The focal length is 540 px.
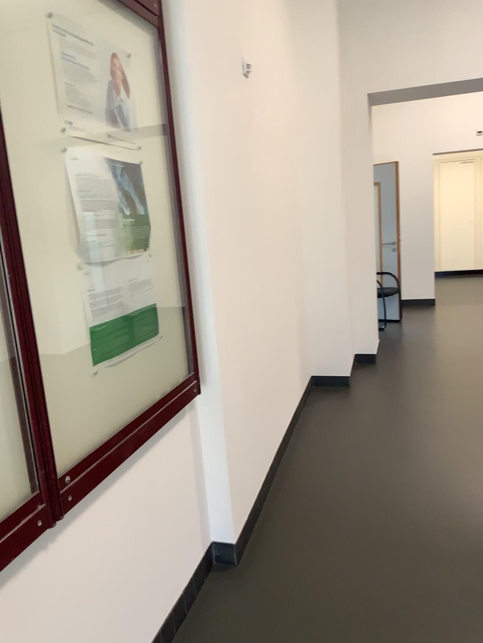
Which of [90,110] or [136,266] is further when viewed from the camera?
[136,266]

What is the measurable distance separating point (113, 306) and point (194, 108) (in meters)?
0.90

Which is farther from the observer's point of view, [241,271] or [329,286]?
[329,286]

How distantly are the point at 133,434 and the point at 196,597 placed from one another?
90 cm

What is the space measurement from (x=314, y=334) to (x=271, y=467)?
1.59 metres

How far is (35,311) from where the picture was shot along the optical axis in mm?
1251

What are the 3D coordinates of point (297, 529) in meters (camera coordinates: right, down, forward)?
(0.25, 0.98, 2.50)

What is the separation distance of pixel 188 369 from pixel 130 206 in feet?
2.29

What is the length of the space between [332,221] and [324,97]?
94 centimetres

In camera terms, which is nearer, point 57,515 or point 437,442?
point 57,515

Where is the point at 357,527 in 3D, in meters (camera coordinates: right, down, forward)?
(0.53, 0.96, 2.48)

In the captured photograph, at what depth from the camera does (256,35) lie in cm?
299

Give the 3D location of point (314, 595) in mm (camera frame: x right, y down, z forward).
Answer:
(278, 1066, 2070)

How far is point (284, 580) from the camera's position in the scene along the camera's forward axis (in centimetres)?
217

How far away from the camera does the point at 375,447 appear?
331 cm

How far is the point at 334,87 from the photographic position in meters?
4.19

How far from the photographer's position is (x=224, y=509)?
2270mm

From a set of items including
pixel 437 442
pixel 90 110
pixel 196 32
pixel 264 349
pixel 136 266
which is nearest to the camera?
pixel 90 110

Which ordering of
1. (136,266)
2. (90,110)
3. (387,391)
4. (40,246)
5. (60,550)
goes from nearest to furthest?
1. (40,246)
2. (60,550)
3. (90,110)
4. (136,266)
5. (387,391)

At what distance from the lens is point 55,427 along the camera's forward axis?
1.31m

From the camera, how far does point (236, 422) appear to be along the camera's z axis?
2418mm

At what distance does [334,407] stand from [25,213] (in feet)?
10.4

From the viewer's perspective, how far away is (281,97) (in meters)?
3.65
